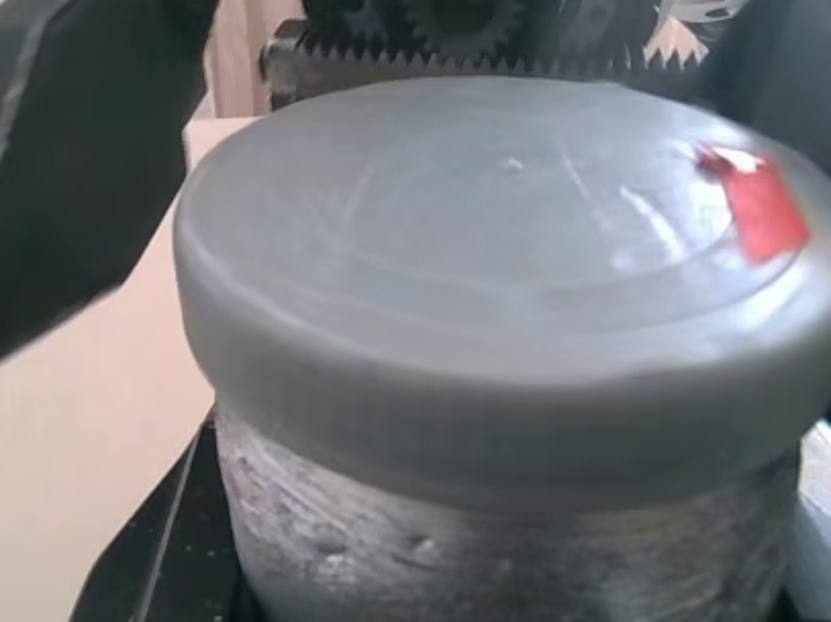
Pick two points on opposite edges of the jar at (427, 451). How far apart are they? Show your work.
Physical size: about 4.1 cm
Endpoints: (221, 457), (796, 442)
Size in the image = sqrt((796 - 221)^2 + (457 - 442)^2) = 575 px
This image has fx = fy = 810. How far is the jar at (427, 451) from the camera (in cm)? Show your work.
Depth = focal length * physical size / size in the image = 810 * 4.1 / 575 = 5.8 cm
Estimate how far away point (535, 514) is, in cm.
5.1
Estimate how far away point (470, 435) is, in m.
0.049
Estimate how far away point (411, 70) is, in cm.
10.8
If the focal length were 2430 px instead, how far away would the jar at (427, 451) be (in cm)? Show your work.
Depth = focal length * physical size / size in the image = 2430 * 4.1 / 575 = 17.3 cm
